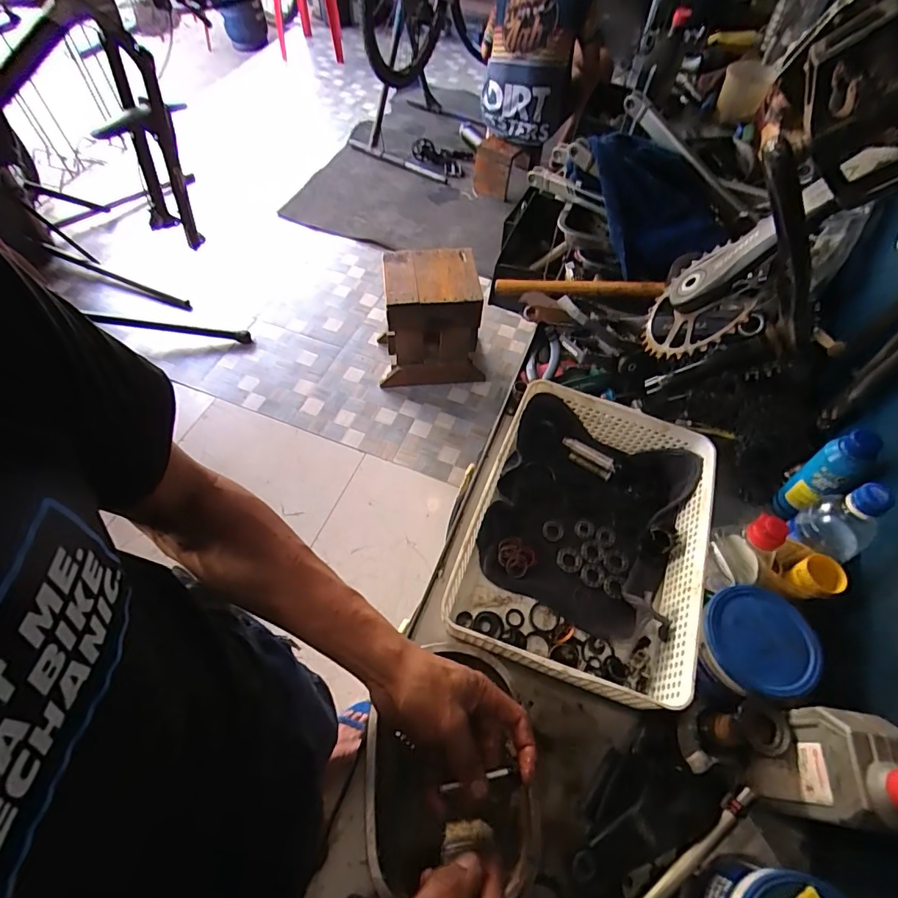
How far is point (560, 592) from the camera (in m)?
0.522
